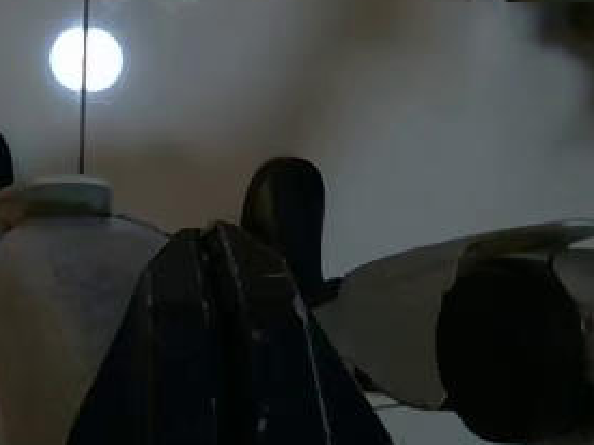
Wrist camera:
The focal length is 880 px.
What is the depth value of point 586,437? Reply in plain English. The camera sees point 586,437 at a depth of 0.417 m.
What's the camera's distance to point 569,284? Reply in plain English. Seen from the camera, point 569,284 lies at a depth of 0.402 m.
What's the camera's distance to point 362,291? Reply in plain English. In this image, the depth of point 362,291 is roughly 0.552 m.
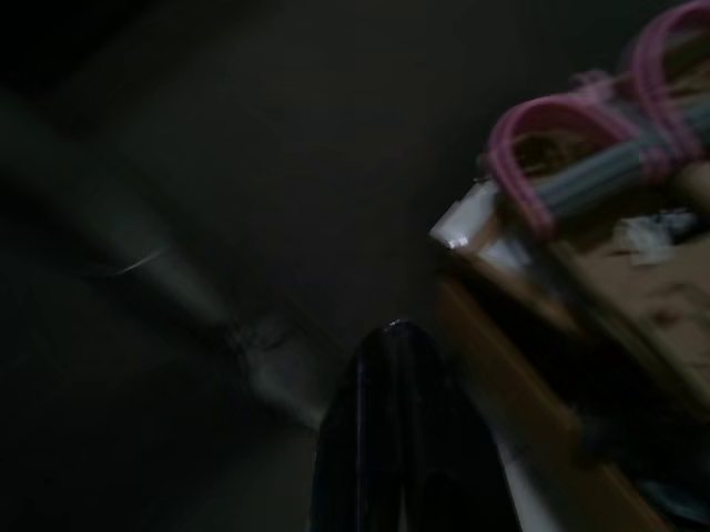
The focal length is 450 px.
What is the depth value of point 585,286? Reply in plain English. The camera sees point 585,286 at a depth of 0.378 m.
What's the camera's distance to point 646,495? Reply in plain English. Seen from the camera, point 646,495 lies at a depth of 0.400 m.
What's the camera's distance to point 568,229? Reply in plain English. In this image, the depth of point 568,229 is roughly 0.407 m.
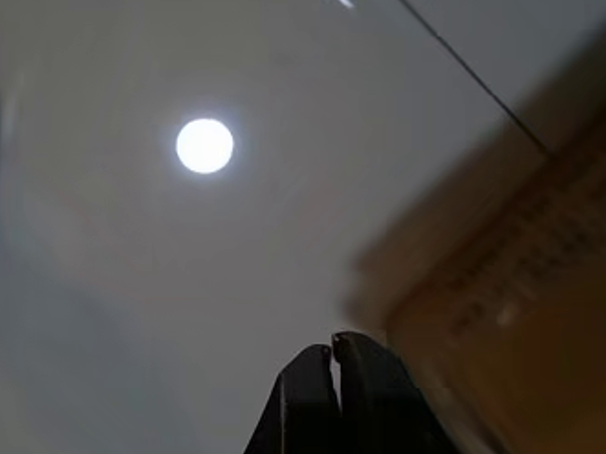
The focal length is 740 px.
What is the depth value of point 180,279? Reply in plain English. The camera sees point 180,279 at a depth of 0.643 m.
What's the camera's distance to point 473,297? Reply in plain English. Seen from the camera, point 473,297 lies at a depth of 0.624 m.
What's the camera's distance to point 165,238? Reply in plain English. In this image, the depth of point 165,238 is roughly 0.631 m.
